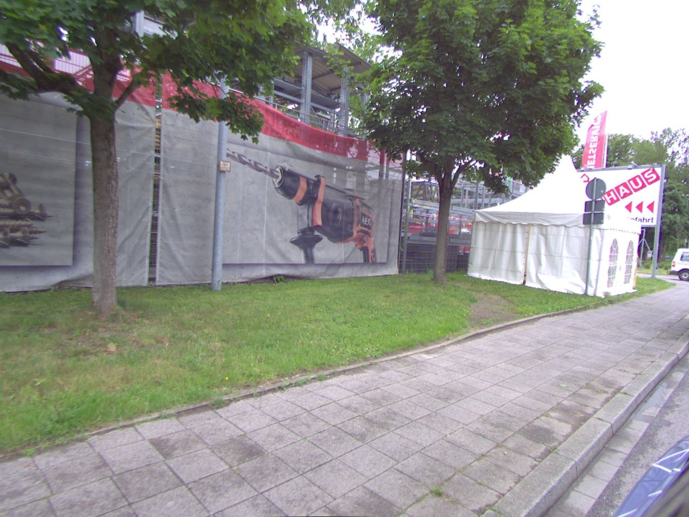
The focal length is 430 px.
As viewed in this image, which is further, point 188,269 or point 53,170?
point 188,269

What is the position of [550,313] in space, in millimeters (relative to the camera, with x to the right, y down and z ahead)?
(4141, 1063, 8843)

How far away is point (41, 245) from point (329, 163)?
682cm

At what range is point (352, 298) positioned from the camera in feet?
28.0

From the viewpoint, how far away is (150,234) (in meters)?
8.03

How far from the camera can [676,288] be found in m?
18.1

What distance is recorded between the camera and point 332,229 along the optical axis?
11612mm

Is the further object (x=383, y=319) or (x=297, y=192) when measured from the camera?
(x=297, y=192)

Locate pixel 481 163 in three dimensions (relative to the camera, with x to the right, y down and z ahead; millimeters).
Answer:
(2971, -1980, 9449)

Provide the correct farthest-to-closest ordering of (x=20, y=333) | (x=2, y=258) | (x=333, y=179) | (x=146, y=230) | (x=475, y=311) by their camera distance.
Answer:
(x=333, y=179)
(x=146, y=230)
(x=475, y=311)
(x=2, y=258)
(x=20, y=333)

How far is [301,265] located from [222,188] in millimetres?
3194

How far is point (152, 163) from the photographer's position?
27.1 ft

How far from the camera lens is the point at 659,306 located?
467 inches

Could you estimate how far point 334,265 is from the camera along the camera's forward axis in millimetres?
11715

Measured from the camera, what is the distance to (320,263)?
11.3 m

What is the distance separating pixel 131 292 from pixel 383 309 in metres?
4.49

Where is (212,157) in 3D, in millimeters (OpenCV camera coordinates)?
(-2791, -2046, 8842)

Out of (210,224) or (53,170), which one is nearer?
(53,170)

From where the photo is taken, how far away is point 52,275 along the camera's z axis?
6.87 m

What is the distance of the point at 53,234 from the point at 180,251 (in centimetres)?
225

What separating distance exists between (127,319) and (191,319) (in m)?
0.81

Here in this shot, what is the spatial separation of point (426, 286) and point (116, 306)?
7055 mm

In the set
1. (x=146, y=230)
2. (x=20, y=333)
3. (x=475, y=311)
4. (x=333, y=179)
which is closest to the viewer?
(x=20, y=333)
